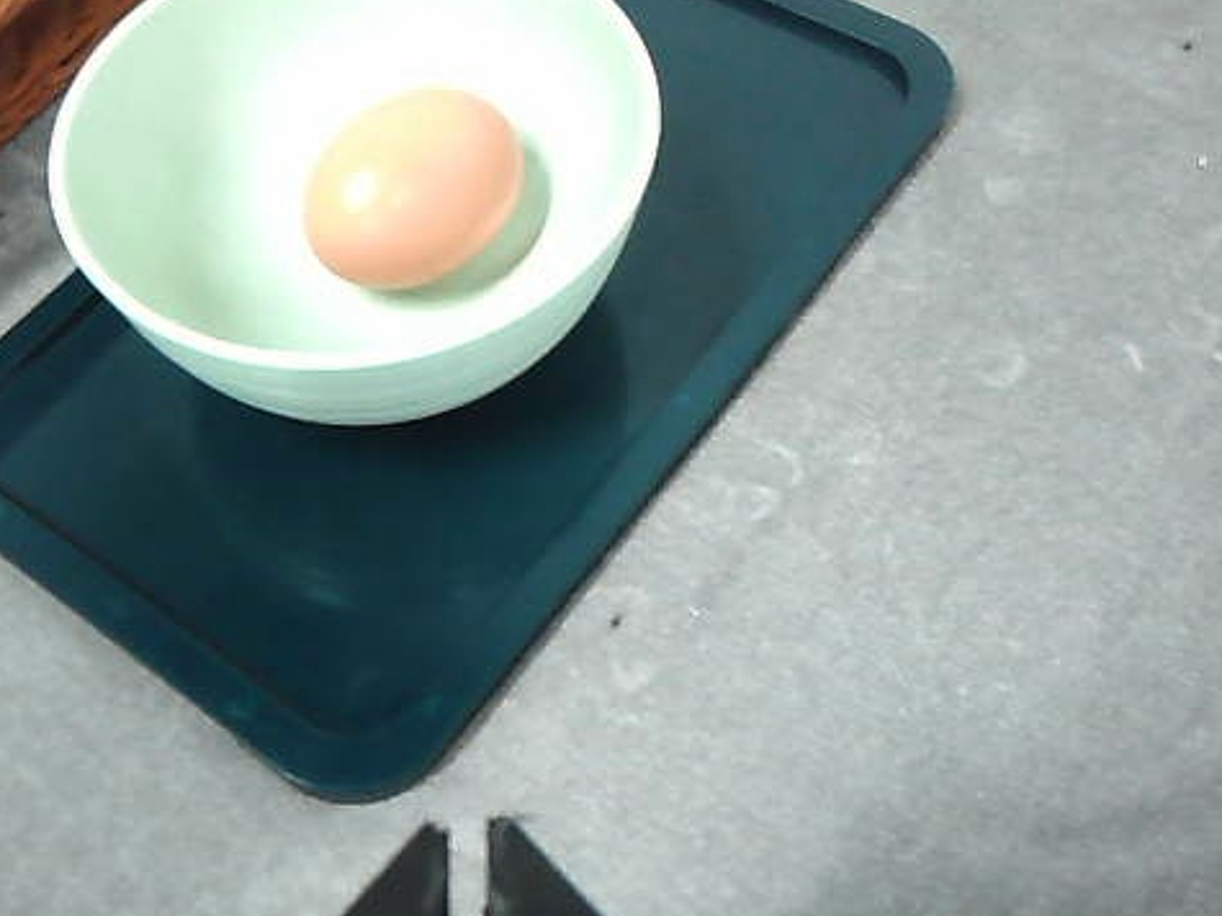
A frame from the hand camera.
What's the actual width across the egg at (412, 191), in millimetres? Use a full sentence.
Width-wise, the egg at (412, 191) comes in at 56 mm.
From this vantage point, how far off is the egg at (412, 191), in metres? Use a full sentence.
The range from the camera to the egg at (412, 191) is 0.273 m.
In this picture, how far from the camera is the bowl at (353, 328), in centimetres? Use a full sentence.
In camera coordinates, the bowl at (353, 328) has a depth of 29.9 cm.
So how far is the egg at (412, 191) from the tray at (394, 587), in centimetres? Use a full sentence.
The direct distance between the egg at (412, 191) and the tray at (394, 587) works out to 9.3 cm.
